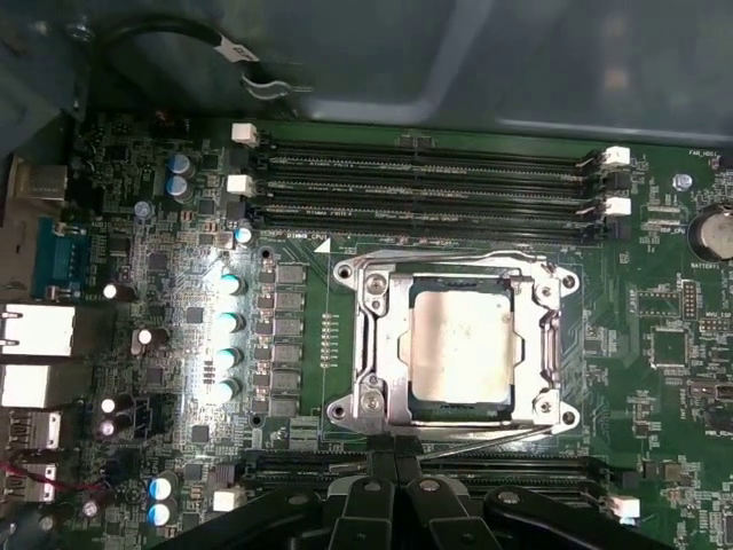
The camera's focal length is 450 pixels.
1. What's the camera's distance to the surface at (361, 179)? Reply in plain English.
The surface at (361, 179) has a depth from the camera of 7.4 in.
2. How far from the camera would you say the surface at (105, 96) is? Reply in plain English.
In camera coordinates, the surface at (105, 96) has a depth of 6.8 in.
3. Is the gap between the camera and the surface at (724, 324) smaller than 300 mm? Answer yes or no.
yes
